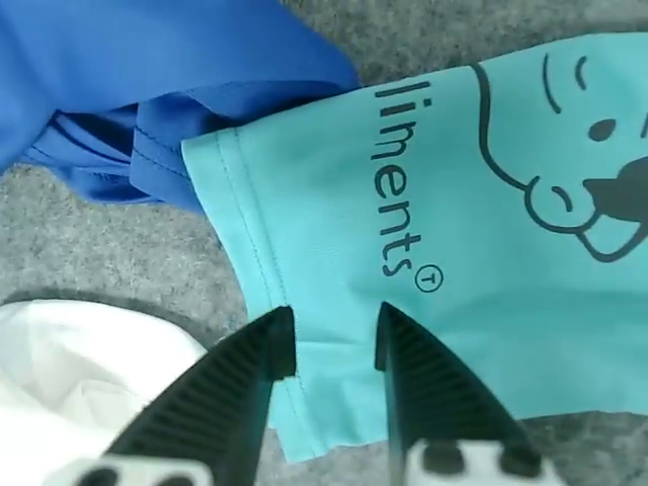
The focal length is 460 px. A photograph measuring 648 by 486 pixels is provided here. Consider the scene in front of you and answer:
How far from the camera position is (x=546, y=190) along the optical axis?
0.586ft

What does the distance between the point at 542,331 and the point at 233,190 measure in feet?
0.445

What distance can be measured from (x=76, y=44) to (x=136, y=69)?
0.017 metres

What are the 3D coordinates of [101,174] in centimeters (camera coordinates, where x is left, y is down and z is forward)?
(8.3, -2.6, 17.3)

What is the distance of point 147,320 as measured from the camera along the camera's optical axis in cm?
19.4

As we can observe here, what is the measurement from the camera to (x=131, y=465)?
74 millimetres

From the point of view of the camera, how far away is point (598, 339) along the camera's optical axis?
18.6 centimetres

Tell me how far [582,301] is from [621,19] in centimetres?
10.7

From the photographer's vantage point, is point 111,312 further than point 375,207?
Yes

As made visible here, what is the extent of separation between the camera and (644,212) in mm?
179

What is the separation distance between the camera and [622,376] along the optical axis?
0.608 ft

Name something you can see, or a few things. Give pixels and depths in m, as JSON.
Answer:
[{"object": "blue shirt", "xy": [153, 71], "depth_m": 0.127}, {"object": "teal shirt", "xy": [486, 254], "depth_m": 0.184}]

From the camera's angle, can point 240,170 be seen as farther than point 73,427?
No

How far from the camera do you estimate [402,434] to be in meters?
0.084

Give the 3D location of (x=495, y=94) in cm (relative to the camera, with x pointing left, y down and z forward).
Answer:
(-6.3, -5.4, 16.7)

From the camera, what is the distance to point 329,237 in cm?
17.4

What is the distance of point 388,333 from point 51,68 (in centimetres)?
12.2
